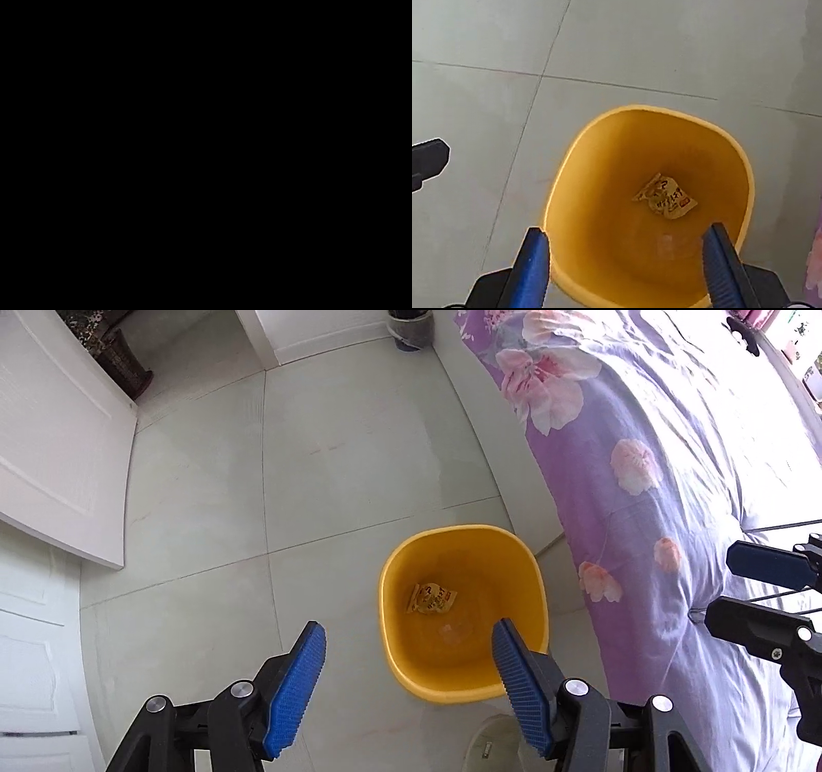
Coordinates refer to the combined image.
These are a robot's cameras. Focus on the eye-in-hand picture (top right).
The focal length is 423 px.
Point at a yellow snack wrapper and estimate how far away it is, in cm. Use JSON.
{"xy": [665, 196], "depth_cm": 62.9}
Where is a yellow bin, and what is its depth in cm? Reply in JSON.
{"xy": [584, 297], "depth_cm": 40.8}
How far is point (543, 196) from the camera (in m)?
0.881
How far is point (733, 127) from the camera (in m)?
0.830
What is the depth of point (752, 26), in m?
0.894
